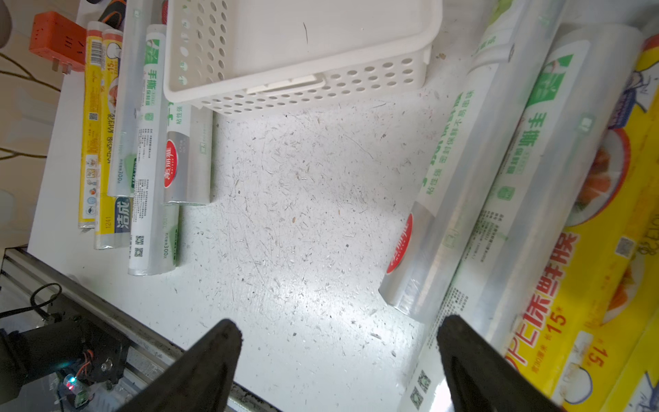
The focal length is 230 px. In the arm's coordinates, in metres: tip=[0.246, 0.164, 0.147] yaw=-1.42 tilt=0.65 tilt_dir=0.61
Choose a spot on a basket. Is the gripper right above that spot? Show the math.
Basket: pixel (257, 56)
Spot straight below the gripper: (382, 276)
Gap right in the picture ~ -0.149 m
Gap up in the picture ~ 0.243 m
Picture right, in the arm's axes = (cos(yaw), sin(yaw)) = (cos(-1.42), sin(-1.42)) = (0.150, -0.989)
Picture up, in the arm's axes = (-sin(yaw), cos(yaw)) = (0.989, 0.150)
Move = gap right * picture right + gap up * picture up = -0.149 * (0.150, -0.989) + 0.243 * (0.989, 0.150) = (0.218, 0.184) m
New position = tip + move = (0.246, 0.164) + (0.218, 0.184) = (0.464, 0.348) m
Length of the move = sqrt(0.218**2 + 0.184**2) = 0.285 m
Lined up (within 0.02 m)? 0.285 >= 0.02, so no
